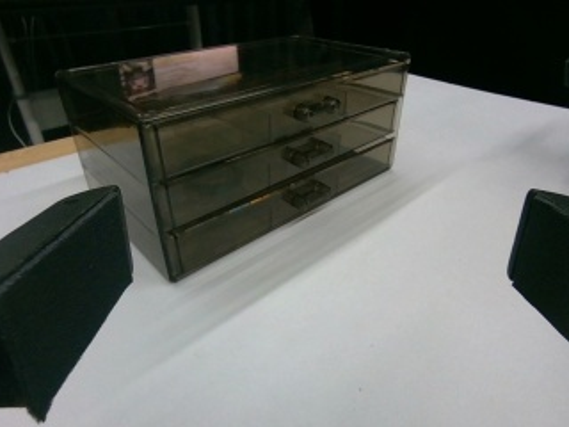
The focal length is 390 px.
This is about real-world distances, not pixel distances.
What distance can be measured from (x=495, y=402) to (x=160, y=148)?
0.202 metres

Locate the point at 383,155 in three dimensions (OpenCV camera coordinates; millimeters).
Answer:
(90, -53, 349)

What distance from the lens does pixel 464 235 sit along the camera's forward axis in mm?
282

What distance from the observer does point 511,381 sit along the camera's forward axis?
0.183m

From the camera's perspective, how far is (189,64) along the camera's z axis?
0.293 metres

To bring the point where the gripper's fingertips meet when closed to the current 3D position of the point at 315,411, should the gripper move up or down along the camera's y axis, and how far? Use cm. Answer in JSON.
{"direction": "down", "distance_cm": 8.7}

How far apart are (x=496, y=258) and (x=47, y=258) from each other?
0.270 m

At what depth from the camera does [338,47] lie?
1.155ft

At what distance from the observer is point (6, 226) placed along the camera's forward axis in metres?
0.296

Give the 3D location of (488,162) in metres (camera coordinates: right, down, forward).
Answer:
(0.206, -0.051, 0.384)

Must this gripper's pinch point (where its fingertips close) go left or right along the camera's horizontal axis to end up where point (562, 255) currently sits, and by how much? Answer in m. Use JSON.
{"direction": "right", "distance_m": 0.046}

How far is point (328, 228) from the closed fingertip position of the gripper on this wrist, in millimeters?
181

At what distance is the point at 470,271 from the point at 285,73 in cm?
18.0

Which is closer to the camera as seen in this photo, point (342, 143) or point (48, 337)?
point (48, 337)

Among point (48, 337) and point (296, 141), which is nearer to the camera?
point (48, 337)

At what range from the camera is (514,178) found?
35.7 cm

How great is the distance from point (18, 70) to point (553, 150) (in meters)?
1.642

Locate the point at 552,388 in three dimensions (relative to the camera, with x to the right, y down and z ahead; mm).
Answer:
(127, 83, 179)

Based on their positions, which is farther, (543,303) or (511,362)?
(511,362)

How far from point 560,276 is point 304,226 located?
217 millimetres

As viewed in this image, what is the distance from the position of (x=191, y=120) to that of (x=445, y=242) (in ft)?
0.633

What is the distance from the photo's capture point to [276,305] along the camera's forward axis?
8.90 inches

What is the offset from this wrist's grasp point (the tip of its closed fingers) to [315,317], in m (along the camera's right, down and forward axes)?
(0.006, 0.057, 0.107)

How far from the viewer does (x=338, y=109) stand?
0.917 feet

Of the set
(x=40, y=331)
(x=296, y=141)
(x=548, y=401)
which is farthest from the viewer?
(x=296, y=141)

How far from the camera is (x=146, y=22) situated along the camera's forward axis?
1.509m

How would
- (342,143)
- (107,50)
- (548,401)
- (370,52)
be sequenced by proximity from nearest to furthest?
(548,401) < (342,143) < (370,52) < (107,50)
